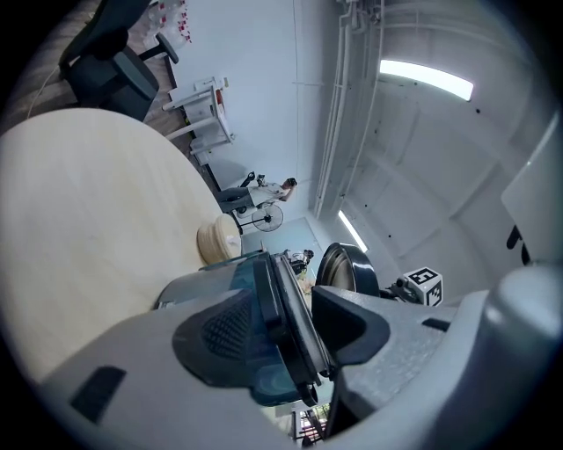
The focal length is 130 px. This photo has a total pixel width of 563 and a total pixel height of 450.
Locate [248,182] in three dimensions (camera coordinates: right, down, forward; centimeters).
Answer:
(-76.9, -91.9, 285.0)

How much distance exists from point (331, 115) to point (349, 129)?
30.64 inches

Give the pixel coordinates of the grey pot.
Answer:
[207,276]

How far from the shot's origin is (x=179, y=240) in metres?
0.26

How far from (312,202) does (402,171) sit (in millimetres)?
3039

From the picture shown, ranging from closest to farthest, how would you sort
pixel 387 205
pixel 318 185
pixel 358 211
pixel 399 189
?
pixel 399 189 → pixel 387 205 → pixel 358 211 → pixel 318 185

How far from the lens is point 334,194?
424.6 centimetres

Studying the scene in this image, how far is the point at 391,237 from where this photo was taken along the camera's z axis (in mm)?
2825

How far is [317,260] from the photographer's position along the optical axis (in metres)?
3.90

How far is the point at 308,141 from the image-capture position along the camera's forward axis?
293.2cm

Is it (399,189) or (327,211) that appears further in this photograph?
(327,211)

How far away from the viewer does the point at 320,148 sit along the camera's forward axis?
318.7cm

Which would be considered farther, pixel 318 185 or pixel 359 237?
pixel 318 185

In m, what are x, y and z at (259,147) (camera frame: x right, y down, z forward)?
(-0.524, -1.682, 2.669)

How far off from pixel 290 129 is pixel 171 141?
7.557 ft

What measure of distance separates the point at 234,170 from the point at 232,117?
1188mm

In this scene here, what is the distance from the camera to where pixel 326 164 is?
9.956 ft

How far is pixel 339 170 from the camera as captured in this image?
349.3 cm
